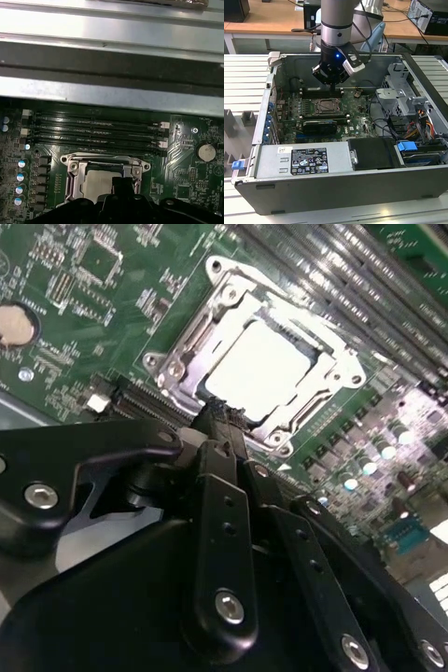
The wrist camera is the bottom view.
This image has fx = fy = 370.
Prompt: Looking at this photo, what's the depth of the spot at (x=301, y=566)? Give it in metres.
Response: I'd estimate 0.083 m.

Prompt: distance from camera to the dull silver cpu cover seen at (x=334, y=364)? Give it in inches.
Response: Maybe 7.6 in.

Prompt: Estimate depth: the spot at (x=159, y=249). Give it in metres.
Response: It's about 0.165 m away.

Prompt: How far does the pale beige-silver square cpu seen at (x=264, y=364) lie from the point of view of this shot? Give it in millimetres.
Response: That's 188 mm.

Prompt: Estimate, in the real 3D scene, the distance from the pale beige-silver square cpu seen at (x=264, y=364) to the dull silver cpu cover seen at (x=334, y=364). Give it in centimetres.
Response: Roughly 3.6 cm.

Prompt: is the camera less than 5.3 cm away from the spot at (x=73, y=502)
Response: nope

